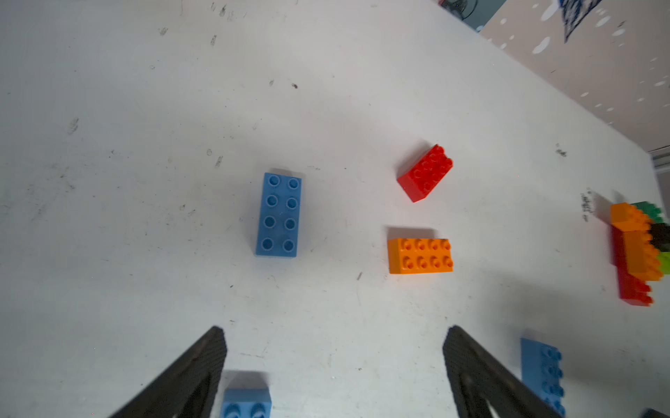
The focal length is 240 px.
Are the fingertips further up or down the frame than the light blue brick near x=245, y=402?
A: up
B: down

A

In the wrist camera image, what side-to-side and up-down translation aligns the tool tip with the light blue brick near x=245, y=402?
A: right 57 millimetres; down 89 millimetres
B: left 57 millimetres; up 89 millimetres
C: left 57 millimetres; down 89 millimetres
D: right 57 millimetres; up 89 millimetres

C

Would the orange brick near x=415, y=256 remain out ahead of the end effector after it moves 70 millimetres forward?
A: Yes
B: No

A

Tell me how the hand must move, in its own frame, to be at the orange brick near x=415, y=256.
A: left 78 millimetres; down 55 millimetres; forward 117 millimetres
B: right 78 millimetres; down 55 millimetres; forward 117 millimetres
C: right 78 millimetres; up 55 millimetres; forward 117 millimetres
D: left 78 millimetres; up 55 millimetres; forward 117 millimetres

B

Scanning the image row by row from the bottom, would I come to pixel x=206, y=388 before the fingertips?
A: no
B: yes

B

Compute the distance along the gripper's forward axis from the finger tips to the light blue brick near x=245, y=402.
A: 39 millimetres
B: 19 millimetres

B

